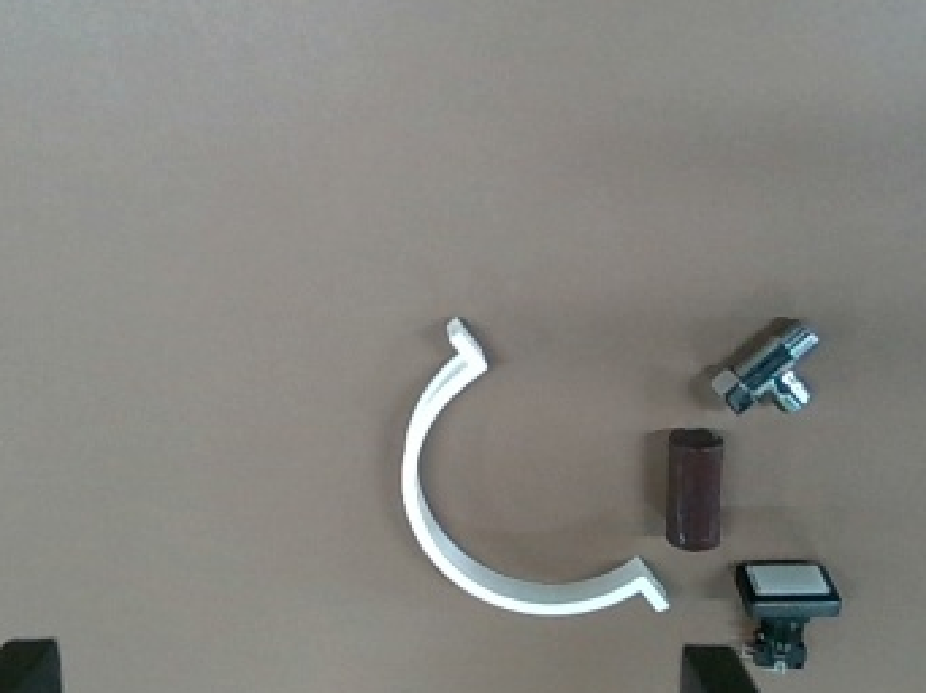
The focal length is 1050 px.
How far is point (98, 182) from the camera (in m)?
0.553
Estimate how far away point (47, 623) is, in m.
0.620
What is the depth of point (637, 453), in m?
0.583
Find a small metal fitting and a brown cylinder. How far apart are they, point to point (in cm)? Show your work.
Small metal fitting: pixel (762, 374), depth ≈ 54.9 cm
Brown cylinder: pixel (694, 450), depth ≈ 55.7 cm
Difference in the image plane ≈ 5.3 cm
Depth difference = 55.7 - 54.9 = 0.8 cm
Distance = sqrt(difference in the image plane^2 + depth difference^2) = sqrt(5.3^2 + 0.8^2) = 5.4 cm
